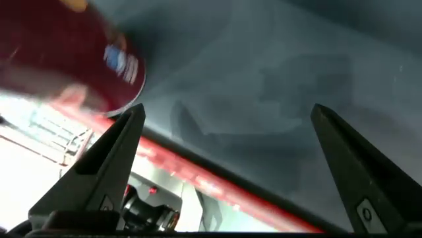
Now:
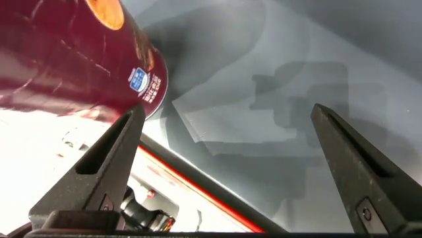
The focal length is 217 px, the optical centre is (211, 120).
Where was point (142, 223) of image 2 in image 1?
[149, 220]
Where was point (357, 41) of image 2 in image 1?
[297, 9]
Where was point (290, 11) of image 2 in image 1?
out of view
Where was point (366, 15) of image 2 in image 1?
out of view
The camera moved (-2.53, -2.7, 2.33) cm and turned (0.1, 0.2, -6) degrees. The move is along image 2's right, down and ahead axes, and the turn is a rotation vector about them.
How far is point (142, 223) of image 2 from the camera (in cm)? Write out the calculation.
Same point in image 1: (149, 220)
Lens distortion: small
Without the rotation = (149, 220) rotated by (-0.1, -0.2, 6) degrees = (138, 213)
Disparity in y = 213 - 223 = -10 px
Pixels from centre = 213 - 120 = 93 px
Depth = (focal length · move down - pixels from centre · move ahead) / disparity = (217 · (-2.7) - 93 · 2.33) / (-10) = (-585.9 - 216.69) / (-10) = -802.59 / (-10) = 80.3 cm
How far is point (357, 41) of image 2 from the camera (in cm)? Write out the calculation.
Same point in image 1: (297, 9)
Lens distortion: small
Without the rotation = (297, 9) rotated by (-0.1, -0.2, 6) degrees = (307, 19)
Disparity in x = 307 - 357 = -50 px
Pixels from centre = 307 - 211 = 96 px
Depth = (focal length · move right - pixels from centre · move ahead) / disparity = (217 · (-2.53) - 96 · 2.33) / (-50) = (-549.01 - 223.68) / (-50) = -772.69 / (-50) = 15.5 cm
